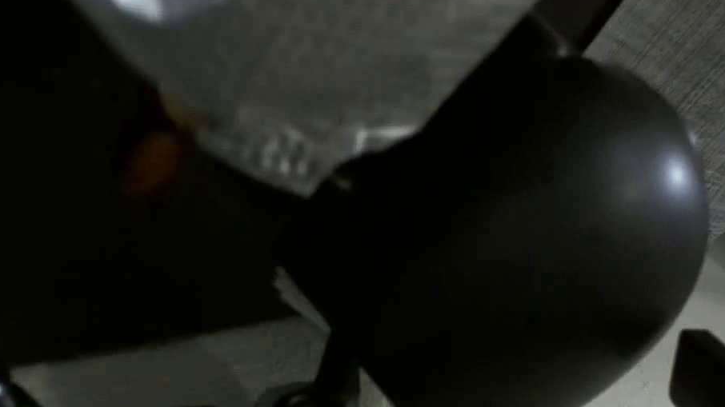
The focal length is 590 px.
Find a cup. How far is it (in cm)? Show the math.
Position in the image: (529, 232)
Edges: (353, 360), (687, 131)
Apparent size = √((687 − 353)² + (360 − 131)²) = 405 px
True size ≈ 9.4 cm
Distance from the camera = focal length × true size ÷ apparent size = 590 × 9.4 ÷ 405 = 13.7 cm
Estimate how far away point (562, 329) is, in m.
0.135
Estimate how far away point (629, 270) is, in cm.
13.4
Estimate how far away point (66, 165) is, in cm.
14.0
